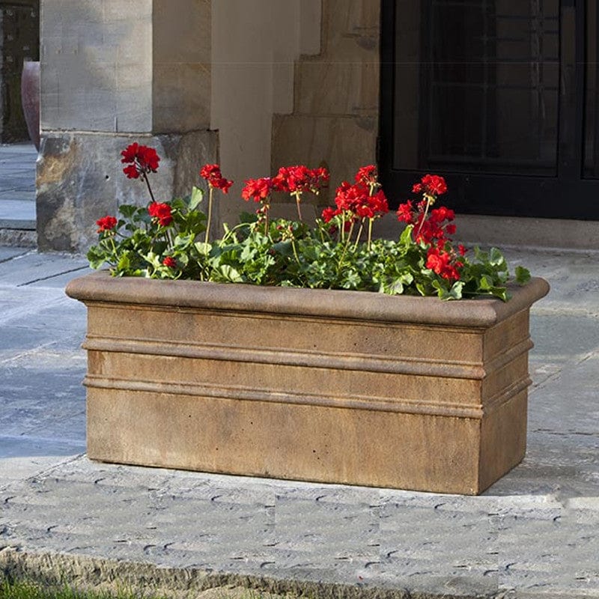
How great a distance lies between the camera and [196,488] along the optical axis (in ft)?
24.2

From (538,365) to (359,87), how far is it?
6358mm

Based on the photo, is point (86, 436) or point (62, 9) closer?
point (86, 436)

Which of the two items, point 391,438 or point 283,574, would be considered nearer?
point 283,574

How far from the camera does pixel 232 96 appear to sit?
1584 centimetres

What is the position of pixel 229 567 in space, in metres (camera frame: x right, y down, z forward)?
(-0.18, 0.69, 6.25)

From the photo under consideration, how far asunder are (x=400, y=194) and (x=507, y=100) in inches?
40.2

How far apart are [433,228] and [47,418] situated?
189 centimetres

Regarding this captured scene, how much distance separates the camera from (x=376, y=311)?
713 centimetres

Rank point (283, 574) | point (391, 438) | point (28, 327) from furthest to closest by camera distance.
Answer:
point (28, 327) → point (391, 438) → point (283, 574)

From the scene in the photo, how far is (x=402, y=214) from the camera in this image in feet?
24.6

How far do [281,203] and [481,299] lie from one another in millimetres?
9864

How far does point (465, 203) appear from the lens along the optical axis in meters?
16.3

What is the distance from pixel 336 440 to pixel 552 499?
69cm

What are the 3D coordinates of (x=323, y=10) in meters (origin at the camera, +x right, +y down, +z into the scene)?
(0.16, -1.99, 16.70)

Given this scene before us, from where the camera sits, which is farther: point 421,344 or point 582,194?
point 582,194

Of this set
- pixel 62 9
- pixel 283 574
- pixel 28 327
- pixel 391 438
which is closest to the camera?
pixel 283 574

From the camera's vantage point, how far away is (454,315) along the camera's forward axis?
7032mm

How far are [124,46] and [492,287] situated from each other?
7333 millimetres

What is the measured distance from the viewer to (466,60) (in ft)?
53.2

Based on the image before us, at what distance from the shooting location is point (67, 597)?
6202 mm

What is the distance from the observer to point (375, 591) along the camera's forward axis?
19.8 ft

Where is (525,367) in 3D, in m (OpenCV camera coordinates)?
(0.73, 0.22, 7.82)
